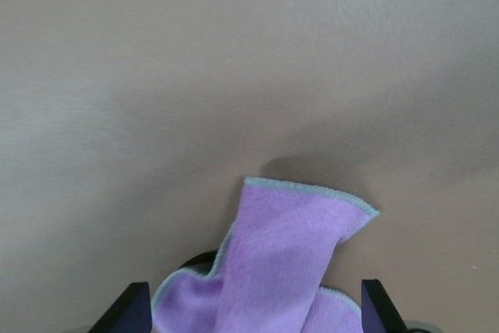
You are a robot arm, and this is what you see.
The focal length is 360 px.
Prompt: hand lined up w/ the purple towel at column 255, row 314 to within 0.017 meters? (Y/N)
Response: N.

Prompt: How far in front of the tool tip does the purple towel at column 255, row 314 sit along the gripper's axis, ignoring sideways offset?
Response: 4.4 centimeters.

